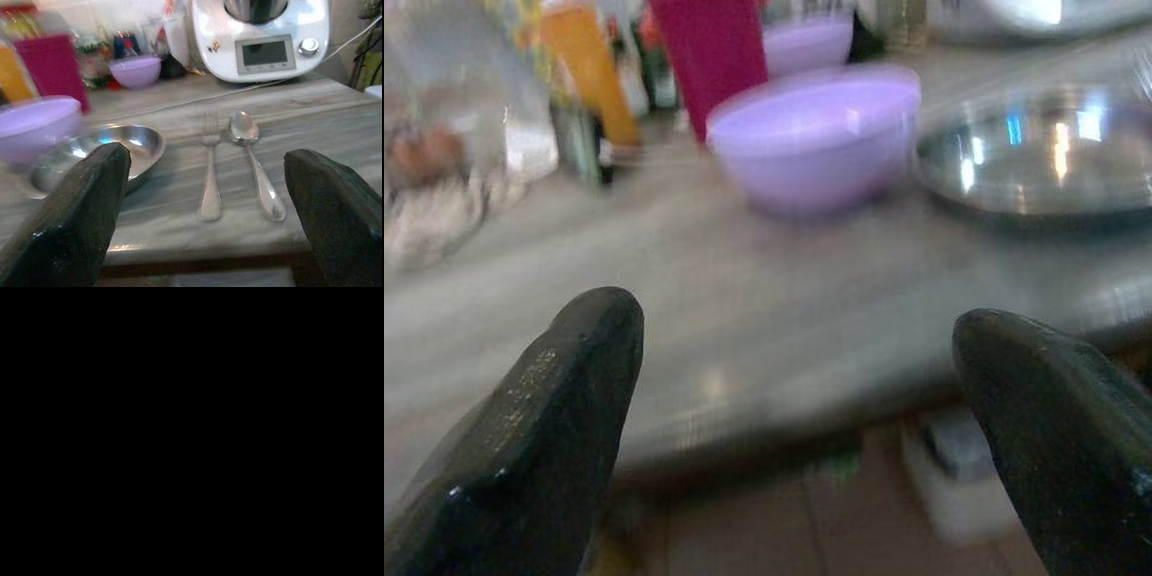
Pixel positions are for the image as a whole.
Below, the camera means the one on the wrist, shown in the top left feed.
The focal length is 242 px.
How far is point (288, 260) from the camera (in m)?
0.194
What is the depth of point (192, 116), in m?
0.429
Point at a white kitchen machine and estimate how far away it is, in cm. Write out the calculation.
Location: (263, 36)
Opposite edges: (196, 41), (328, 41)
Span in pixels = 328 − 196 = 132 px
Physical span ≈ 28.3 cm
Depth = focal length × physical span / span in pixels = 242 × 28.3 / 132 = 51.9 cm
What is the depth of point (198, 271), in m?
0.202
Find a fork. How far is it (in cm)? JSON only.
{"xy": [210, 179], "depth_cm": 26.3}
